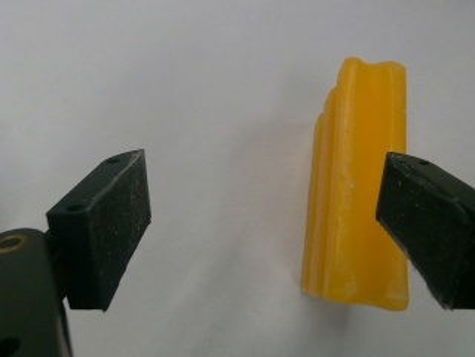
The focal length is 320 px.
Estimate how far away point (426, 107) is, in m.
0.216
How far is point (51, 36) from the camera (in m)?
0.239
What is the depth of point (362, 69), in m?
0.148
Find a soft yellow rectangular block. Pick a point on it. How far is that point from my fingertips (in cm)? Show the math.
Where the fingertips would meet: pixel (272, 184), depth ≈ 11.2 cm
Soft yellow rectangular block: pixel (355, 262), depth ≈ 12.1 cm
Ahead = object depth - fingertip depth = 12.1 - 11.2 = 0.9 cm
Right of the fingertips ≈ 3.2 cm
Down from the fingertips ≈ 3.0 cm
Straight-line distance = sqrt(ahead^2 + right^2 + down^2) = sqrt(0.9^2 + 3.2^2 + 3.0^2) = 4.5 cm
